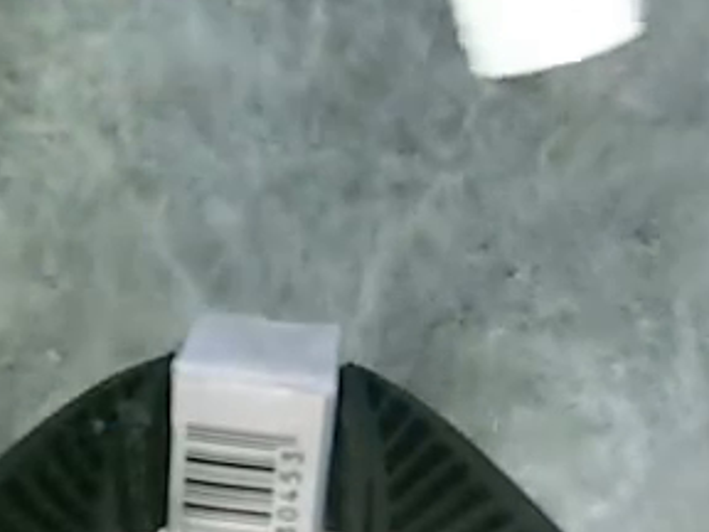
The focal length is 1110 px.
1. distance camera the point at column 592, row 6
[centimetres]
Around 11.9cm.
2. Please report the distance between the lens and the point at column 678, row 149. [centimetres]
Around 14.3cm.
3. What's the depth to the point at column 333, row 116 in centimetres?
Around 13.9cm.
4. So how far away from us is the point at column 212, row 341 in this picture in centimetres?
Around 12.0cm.
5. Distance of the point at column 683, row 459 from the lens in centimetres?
Around 15.7cm.
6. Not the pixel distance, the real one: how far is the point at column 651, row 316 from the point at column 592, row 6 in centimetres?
Around 4.9cm.
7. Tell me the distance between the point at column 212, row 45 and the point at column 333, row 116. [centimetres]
Around 1.7cm.
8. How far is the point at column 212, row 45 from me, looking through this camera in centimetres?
Around 13.5cm.
